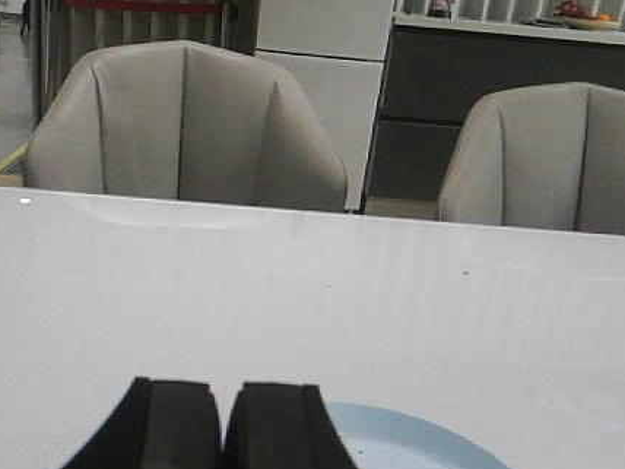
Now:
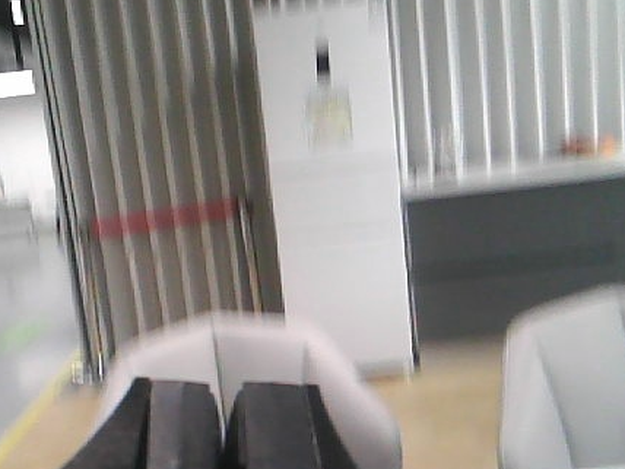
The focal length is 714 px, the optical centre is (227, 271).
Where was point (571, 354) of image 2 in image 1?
[530, 127]
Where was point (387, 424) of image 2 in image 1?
[339, 166]
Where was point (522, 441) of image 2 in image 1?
[464, 192]
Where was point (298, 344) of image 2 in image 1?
[268, 79]
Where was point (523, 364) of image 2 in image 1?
[483, 127]
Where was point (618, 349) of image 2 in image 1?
[575, 133]
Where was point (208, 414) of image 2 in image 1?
on the gripper
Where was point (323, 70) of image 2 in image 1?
out of view
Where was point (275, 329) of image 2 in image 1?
[247, 63]
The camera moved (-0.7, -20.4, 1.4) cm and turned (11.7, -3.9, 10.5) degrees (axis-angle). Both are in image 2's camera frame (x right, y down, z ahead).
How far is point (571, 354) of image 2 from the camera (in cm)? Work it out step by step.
Same point in image 1: (530, 127)
Lens distortion: small
With the camera's turn undone = (530, 127) rotated by (-11.7, 3.9, -10.5) degrees = (561, 215)
Parallax in y = 215 - 354 = -139 px
Pixels from centre = 215 - 271 = -56 px
Depth = (focal length · move down - pixels from centre · move ahead) / parallax = (714 · (-20.4) - (-56) · 1.4) / (-139) = (-14565.6 - (-78.4)) / (-139) = -14487.2 / (-139) = 104.2 cm
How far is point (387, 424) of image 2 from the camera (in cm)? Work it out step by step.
Same point in image 1: (339, 166)
Lens distortion: small
With the camera's turn undone = (339, 166) rotated by (-11.7, 3.9, -10.5) degrees = (380, 288)
Parallax in y = 288 - 424 = -136 px
Pixels from centre = 288 - 271 = 17 px
Depth = (focal length · move down - pixels from centre · move ahead) / parallax = (714 · (-20.4) - 17 · 1.4) / (-136) = (-14565.6 - 23.8) / (-136) = -14589.4 / (-136) = 107.3 cm
